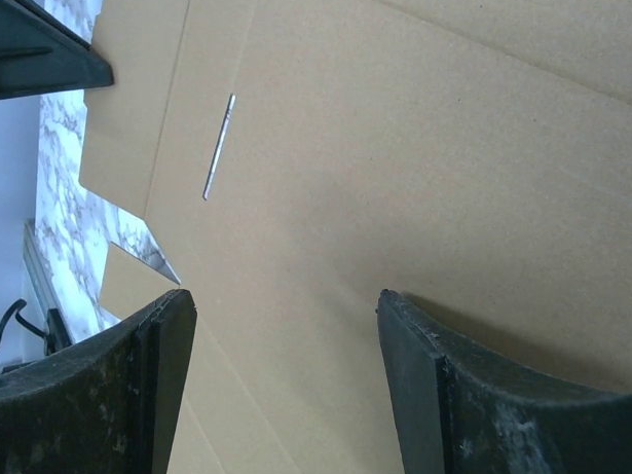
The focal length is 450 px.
What's the distance to the surface at (x=372, y=317) from the camera position?
A: 27 mm
B: 49 mm
C: 89 mm
D: 161 mm

D

Along the viewing direction, how far away is the surface at (x=505, y=45)?
A: 196 mm
B: 122 mm
C: 76 mm
D: 316 mm

B

What's the range from the camera to the surface at (x=221, y=290)?
A: 109 mm
B: 239 mm

B

Ranking the surface at (x=410, y=304) and the surface at (x=446, y=386) by distance from the camera, which comes out farther?
A: the surface at (x=410, y=304)
B: the surface at (x=446, y=386)

A

Can you tell me which is farther away, the surface at (x=579, y=145) or the surface at (x=182, y=140)?
A: the surface at (x=579, y=145)
B: the surface at (x=182, y=140)

B

Determine the distance from the surface at (x=221, y=290) to the surface at (x=446, y=386).
A: 176 mm
B: 113 mm

A

The surface at (x=410, y=304) is how far from the surface at (x=579, y=145)?
A: 173 mm
B: 100 mm
C: 58 mm

C

